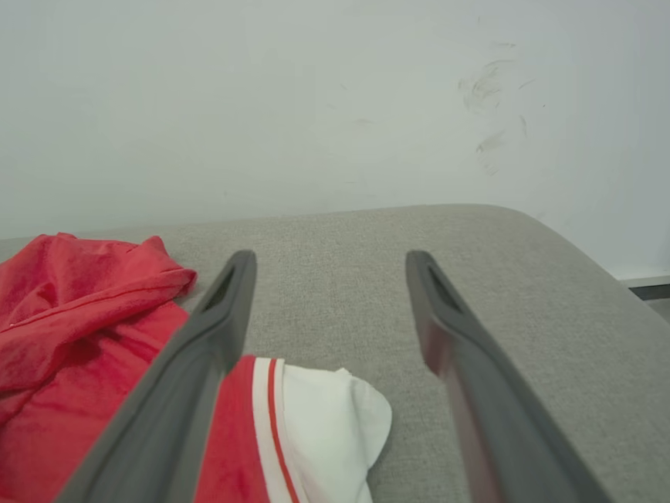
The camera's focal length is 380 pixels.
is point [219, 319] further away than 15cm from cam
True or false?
false
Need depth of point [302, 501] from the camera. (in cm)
16.8cm
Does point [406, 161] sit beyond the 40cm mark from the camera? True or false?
true
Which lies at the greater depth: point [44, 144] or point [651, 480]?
point [44, 144]
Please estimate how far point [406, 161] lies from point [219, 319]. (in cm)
57.9cm
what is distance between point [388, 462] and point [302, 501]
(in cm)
5.1cm
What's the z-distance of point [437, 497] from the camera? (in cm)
18.3cm
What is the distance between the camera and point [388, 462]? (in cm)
19.7cm
